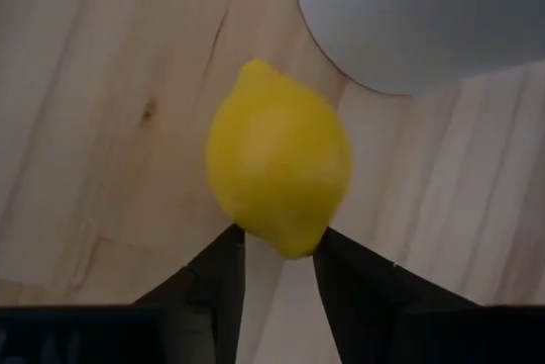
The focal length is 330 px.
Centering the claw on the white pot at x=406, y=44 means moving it 39 mm to the right and 62 mm up.
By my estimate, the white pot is 103 mm from the camera.
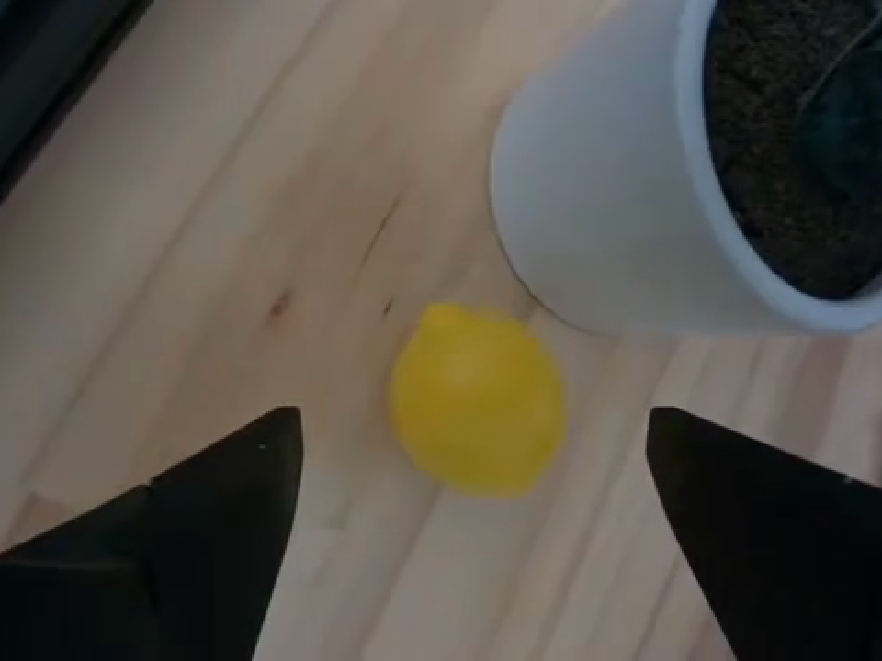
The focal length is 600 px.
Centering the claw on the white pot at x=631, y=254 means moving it 38 mm to the right and 26 mm up.
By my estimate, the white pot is 140 mm from the camera.
